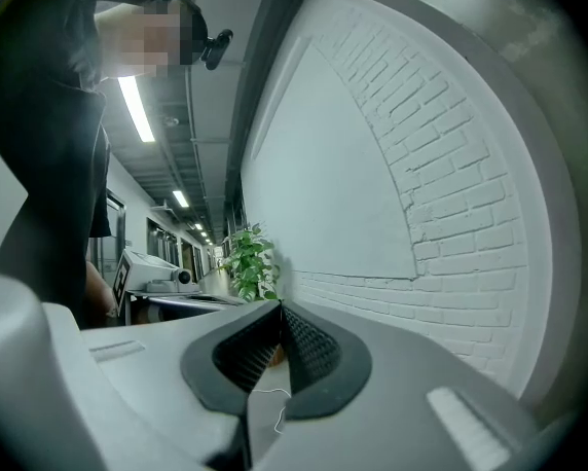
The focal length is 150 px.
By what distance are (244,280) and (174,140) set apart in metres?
2.626

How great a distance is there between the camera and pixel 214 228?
14.971ft

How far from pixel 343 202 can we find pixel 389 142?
1.194 feet

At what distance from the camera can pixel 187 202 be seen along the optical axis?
3976 mm

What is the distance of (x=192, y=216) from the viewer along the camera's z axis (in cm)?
470.4

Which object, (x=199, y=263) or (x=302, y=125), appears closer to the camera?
(x=302, y=125)

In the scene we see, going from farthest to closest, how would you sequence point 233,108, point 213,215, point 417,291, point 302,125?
point 213,215 > point 233,108 > point 302,125 > point 417,291

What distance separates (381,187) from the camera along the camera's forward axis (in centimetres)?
59.0

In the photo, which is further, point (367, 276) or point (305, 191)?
point (305, 191)

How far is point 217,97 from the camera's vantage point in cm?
131.4

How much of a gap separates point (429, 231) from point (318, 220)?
65.6 cm

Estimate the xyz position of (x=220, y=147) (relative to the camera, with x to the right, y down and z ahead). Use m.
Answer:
(-1.202, -1.439, 2.171)

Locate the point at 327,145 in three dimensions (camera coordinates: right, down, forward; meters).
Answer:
(0.201, -0.525, 0.821)

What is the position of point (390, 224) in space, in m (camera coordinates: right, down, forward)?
(0.396, -0.041, 0.587)

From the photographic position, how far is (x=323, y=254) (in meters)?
1.020

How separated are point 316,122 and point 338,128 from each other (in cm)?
22.9

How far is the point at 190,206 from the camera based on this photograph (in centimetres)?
434.5

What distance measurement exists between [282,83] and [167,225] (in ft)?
16.970

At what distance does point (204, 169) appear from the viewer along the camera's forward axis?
2.576m

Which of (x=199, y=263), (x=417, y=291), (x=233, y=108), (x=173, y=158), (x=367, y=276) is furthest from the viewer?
(x=199, y=263)

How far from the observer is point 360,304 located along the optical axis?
0.780m

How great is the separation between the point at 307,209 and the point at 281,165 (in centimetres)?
60.6
